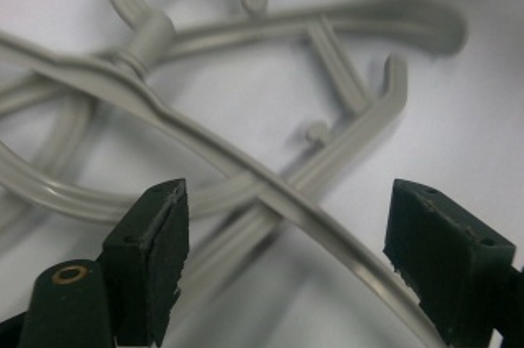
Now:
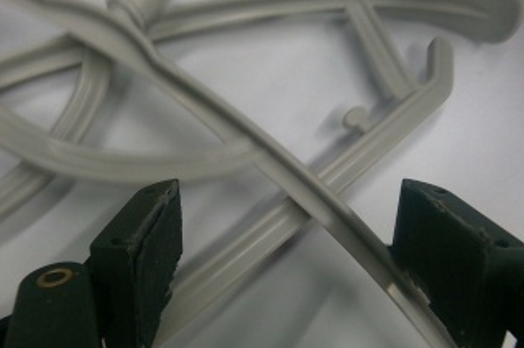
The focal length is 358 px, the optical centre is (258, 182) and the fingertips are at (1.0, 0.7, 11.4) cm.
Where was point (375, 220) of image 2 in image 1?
[347, 220]
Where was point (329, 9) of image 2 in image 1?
[293, 31]
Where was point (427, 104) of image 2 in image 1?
[383, 117]
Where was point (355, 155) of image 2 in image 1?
[317, 165]
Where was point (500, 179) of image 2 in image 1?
[455, 182]
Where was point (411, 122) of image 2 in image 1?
[368, 134]
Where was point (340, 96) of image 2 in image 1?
[306, 110]
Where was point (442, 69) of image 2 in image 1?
[396, 85]
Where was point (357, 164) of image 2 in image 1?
[319, 174]
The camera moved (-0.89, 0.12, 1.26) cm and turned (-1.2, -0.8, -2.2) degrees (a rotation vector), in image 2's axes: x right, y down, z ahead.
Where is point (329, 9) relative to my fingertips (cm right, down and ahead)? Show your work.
In image 1: (293, 31)
Lens distortion: small
Without the rotation = (293, 31) rotated by (1.2, 0.8, 2.2) degrees = (304, 23)
Disparity in x = 304 − 329 = -25 px
Pixels from centre = 304 − 258 = 46 px
Depth = (focal length × move right − pixels from centre × move ahead) ÷ disparity = (358 × (-0.89) − 46 × 1.26) ÷ (-25) = (-318.62 − 57.96) ÷ (-25) = -376.58 ÷ (-25) = 15.1 cm
Right of the camera = (x − centre x) × depth ÷ focal length = (329 − 258) × 15.1 ÷ 358 = 3.0 cm
Down from the camera = (y − centre y) × depth ÷ focal length = (9 − 182) × 15.1 ÷ 358 = -7.3 cm
Offset = (right, down, depth) − fingertips = (3.0, -7.3, 15.1) − (1.0, 0.7, 11.4) = (2.0, -8.0, 3.7) cm
Between the fingers? no
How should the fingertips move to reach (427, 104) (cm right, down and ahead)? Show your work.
In image 1: (383, 117)
Lens distortion: small
Without the rotation = (383, 117) rotated by (1.2, 0.8, 2.2) degrees = (392, 114)
Disparity in x = 392 − 427 = -35 px
Pixels from centre = 392 − 258 = 134 px
Depth = (focal length × move right − pixels from centre × move ahead) ÷ disparity = (358 × (-0.89) − 134 × 1.26) ÷ (-35) = (-318.62 − 168.84) ÷ (-35) = -487.46 ÷ (-35) = 13.9 cm
Right of the camera = (x − centre x) × depth ÷ focal length = (427 − 258) × 13.9 ÷ 358 = 6.6 cm
Down from the camera = (y − centre y) × depth ÷ focal length = (104 − 182) × 13.9 ÷ 358 = -3.0 cm
Offset = (right, down, depth) − fingertips = (6.6, -3.0, 13.9) − (1.0, 0.7, 11.4) = (5.6, -3.7, 2.5) cm
Between the fingers? no
